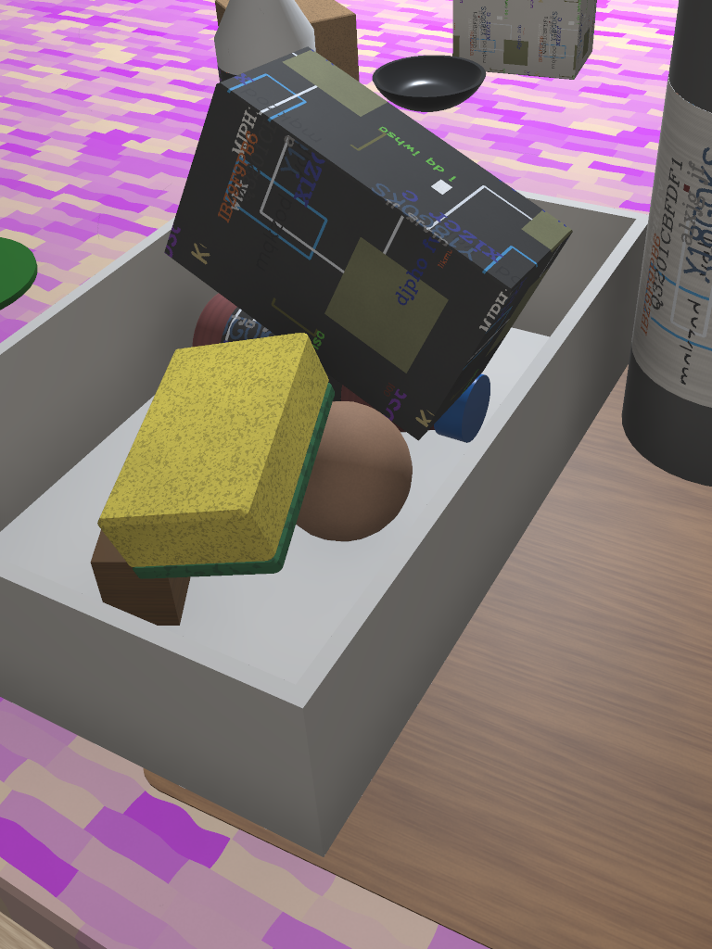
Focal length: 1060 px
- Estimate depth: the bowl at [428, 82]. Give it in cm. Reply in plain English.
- Seen from the camera, the bowl at [428, 82] lies at a depth of 79.5 cm.
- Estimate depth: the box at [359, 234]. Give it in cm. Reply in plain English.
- From the lens, the box at [359, 234] is about 37.4 cm away.
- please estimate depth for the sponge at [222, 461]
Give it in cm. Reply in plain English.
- In this image, the depth of the sponge at [222, 461] is roughly 35.3 cm.
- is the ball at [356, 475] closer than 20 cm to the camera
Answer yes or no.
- no
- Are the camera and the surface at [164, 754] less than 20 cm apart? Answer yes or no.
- no
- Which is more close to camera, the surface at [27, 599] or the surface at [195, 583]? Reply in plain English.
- In this photo, of the surface at [27, 599] and the surface at [195, 583], the one closer to the camera is the surface at [27, 599].
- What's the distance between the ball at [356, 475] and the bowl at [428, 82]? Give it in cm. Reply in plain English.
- distance from the ball at [356, 475] to the bowl at [428, 82] is roughly 50.2 cm
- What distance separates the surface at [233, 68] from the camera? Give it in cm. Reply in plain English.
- The distance from the camera to the surface at [233, 68] comes out to 60.8 cm.
